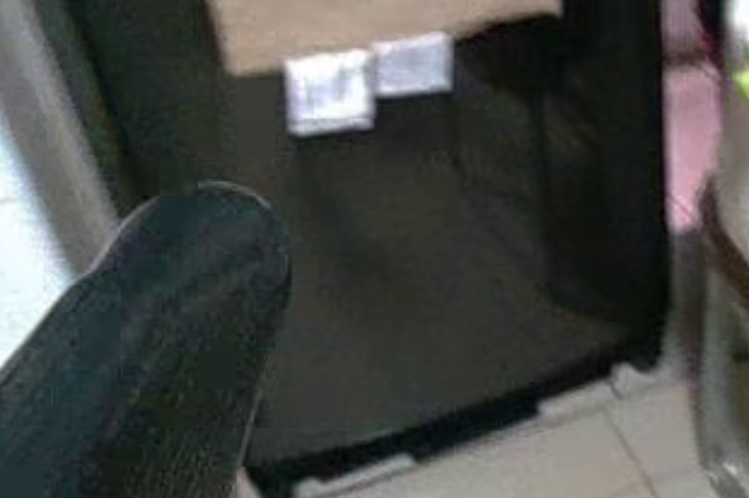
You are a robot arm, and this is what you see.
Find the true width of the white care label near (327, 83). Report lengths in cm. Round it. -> 7 centimetres
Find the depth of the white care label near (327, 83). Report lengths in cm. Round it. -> 84 centimetres
